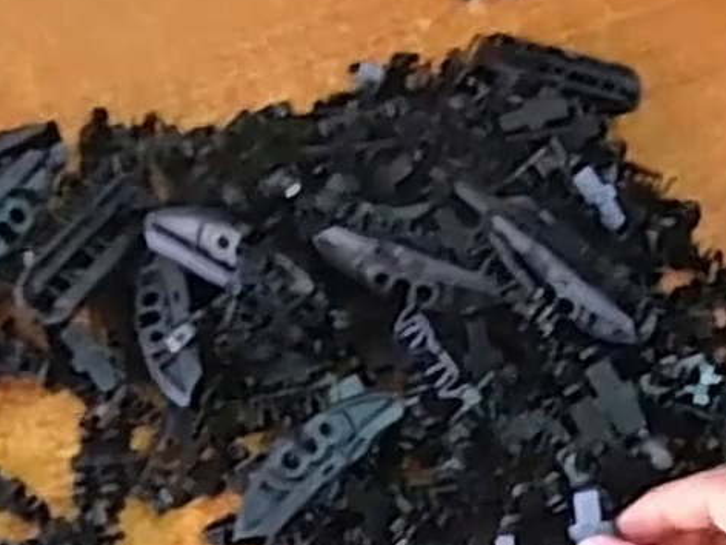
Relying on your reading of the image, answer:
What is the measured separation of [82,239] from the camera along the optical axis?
408mm

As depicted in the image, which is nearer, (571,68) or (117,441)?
(117,441)

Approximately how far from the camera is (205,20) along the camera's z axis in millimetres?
511

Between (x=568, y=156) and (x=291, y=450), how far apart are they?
6.25 inches

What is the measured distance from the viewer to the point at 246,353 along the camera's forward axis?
384mm

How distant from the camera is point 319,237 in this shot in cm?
39.9

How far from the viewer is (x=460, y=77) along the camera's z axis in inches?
18.37

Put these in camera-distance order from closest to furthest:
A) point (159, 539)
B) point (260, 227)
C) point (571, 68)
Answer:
point (159, 539) → point (260, 227) → point (571, 68)

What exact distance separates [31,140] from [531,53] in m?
0.21

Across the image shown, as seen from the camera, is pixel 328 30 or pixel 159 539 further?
pixel 328 30

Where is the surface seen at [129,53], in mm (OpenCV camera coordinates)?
(-101, -95, 497)

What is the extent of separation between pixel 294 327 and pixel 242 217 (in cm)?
4.6

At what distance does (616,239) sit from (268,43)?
18.5cm

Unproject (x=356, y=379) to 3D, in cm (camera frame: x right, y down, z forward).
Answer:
(-0.2, 3.8, 39.0)

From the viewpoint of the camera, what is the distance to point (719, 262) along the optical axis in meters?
0.43

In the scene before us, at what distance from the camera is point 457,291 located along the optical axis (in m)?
0.40

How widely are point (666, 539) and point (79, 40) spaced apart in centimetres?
32.8

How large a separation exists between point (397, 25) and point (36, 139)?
0.562ft

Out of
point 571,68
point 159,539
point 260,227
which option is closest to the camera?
point 159,539

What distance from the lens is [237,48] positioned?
50.1cm

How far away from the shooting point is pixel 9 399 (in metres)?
0.39

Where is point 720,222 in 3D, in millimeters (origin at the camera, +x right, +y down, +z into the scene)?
(146, -20, 450)
